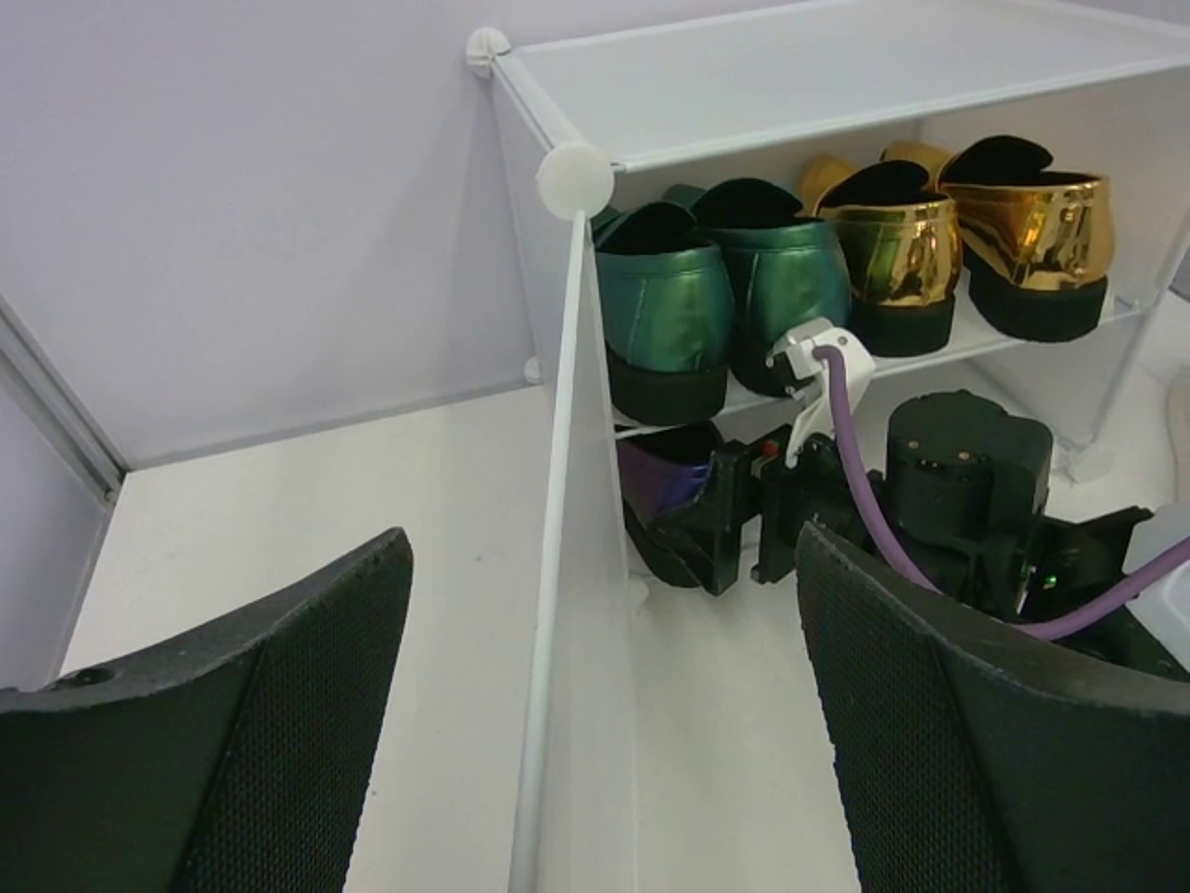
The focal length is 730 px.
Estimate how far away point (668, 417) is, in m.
0.452
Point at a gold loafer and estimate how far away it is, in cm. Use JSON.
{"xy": [1038, 233], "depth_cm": 46.3}
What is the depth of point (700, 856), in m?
0.421
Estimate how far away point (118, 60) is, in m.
0.527
